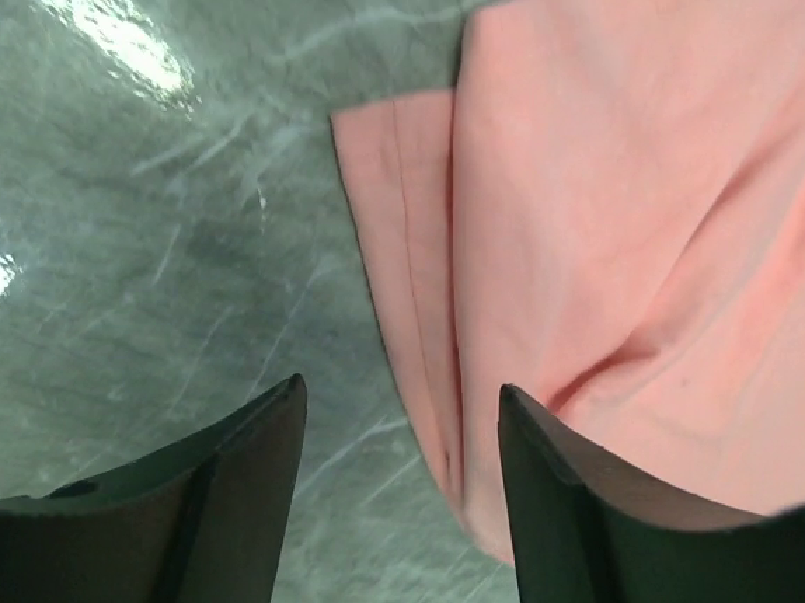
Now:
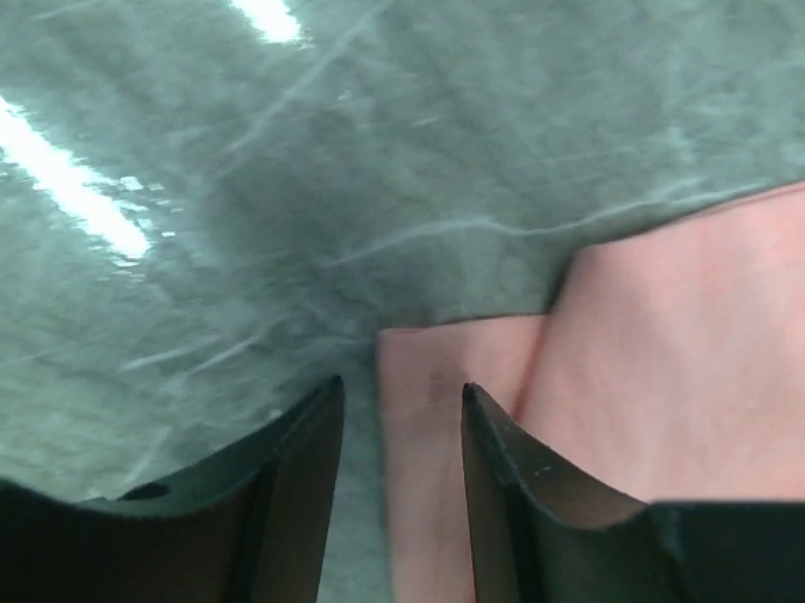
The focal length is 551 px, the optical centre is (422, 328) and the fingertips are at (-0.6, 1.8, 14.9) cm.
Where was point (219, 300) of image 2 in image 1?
[198, 101]
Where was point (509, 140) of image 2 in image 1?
out of view
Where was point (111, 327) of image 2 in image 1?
[113, 134]
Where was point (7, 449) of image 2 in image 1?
[47, 261]
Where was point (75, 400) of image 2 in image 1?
[96, 209]
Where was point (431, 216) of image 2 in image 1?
[348, 11]
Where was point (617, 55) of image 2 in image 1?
out of view
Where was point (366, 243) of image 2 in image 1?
[303, 39]
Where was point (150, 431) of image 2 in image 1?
[165, 231]
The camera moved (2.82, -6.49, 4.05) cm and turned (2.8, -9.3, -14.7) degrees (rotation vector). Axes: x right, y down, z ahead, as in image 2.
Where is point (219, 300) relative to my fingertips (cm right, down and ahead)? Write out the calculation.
In image 1: (198, 101)
Lens distortion: small
With the camera's turn undone = (198, 101) rotated by (-2.8, 9.3, 14.7) degrees = (355, 105)
Parallax in y = 105 − 300 = -195 px
Pixels from centre = 105 − 328 = -223 px
Depth = (focal length × move down − pixels from centre × move ahead) / parallax = (551 × (-6.49) − (-223) × 4.05) / (-195) = (-3575.99 − (-903.15)) / (-195) = -2672.84 / (-195) = 13.7 cm
Right of the camera = (x − centre x) × depth / focal length = (219 − 422) × 13.7 / 551 = -5.0 cm
Down from the camera = (y − centre y) × depth / focal length = (300 − 328) × 13.7 / 551 = -0.7 cm
From the fingertips = (right, down, depth) − fingertips = (-5.0, -0.7, 13.7) − (-0.6, 1.8, 14.9) = (-4.4, -2.5, -1.2) cm
Would the fingertips close on that exact spot? no
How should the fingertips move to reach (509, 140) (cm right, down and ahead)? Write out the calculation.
In image 1: out of view, so can't triangulate
Estimated depth ≈ 13.8 cm
Right of the camera = (x − centre x) × depth / focal length = (509 − 422) × 13.8 / 551 = 2.2 cm
Down from the camera = (y − centre y) × depth / focal length = (140 − 328) × 13.8 / 551 = -4.7 cm
From the fingertips = (right, down, depth) − fingertips = (2.2, -4.7, 13.8) − (-0.6, 1.8, 14.9) = (2.8, -6.5, -1.1) cm
Would the fingertips close on that exact spot? no
